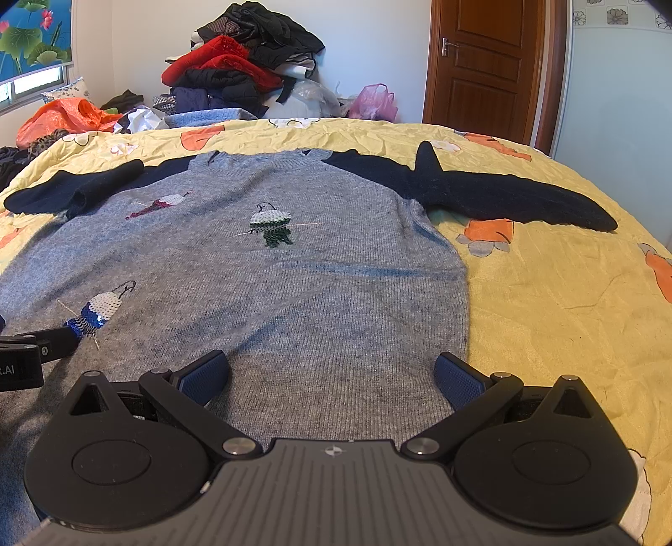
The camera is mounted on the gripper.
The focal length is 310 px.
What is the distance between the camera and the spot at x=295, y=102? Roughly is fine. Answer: 156 centimeters
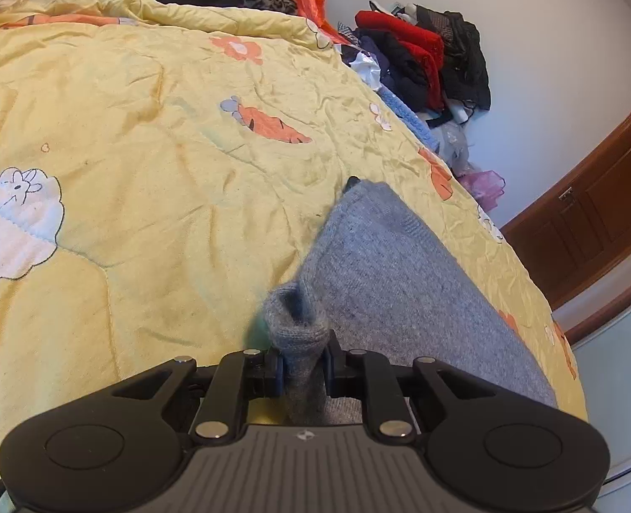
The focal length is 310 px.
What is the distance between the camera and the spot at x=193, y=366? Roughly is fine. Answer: 9 centimeters
